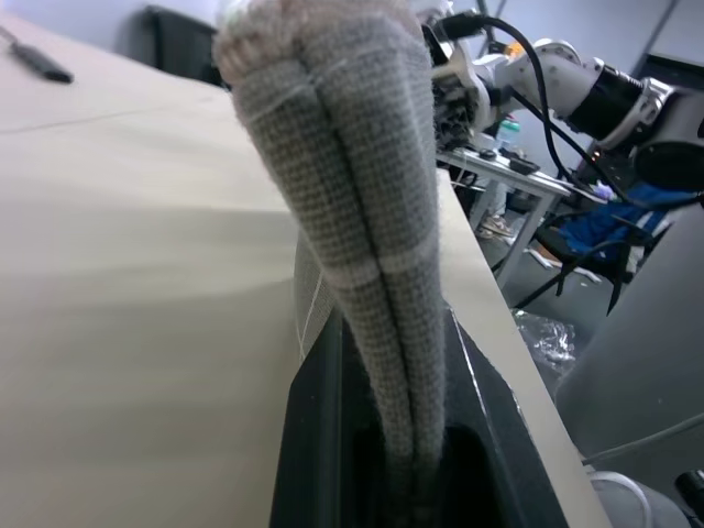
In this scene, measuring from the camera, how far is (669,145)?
13.34 inches

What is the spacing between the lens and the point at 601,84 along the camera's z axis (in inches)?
14.12

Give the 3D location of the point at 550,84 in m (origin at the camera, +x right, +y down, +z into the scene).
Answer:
(0.171, -0.156, 0.369)

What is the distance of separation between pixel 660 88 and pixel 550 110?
85 mm

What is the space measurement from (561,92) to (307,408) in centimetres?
39.7

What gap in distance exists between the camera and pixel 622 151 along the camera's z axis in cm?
37.4

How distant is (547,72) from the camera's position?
0.367m

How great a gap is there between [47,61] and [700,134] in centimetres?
61.3

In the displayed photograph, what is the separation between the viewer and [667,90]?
1.165ft

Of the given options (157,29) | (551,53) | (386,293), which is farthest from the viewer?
(157,29)

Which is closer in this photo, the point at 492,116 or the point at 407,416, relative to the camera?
the point at 407,416

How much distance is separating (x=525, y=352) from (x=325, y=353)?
26.2 centimetres

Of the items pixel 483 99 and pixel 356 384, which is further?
pixel 483 99

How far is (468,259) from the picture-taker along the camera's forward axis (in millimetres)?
386

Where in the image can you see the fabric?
(353, 220)

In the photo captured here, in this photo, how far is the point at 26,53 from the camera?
18.29 inches

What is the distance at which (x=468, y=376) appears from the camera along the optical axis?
66 millimetres

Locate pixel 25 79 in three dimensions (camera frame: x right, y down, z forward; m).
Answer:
(-0.325, -0.186, 0.428)
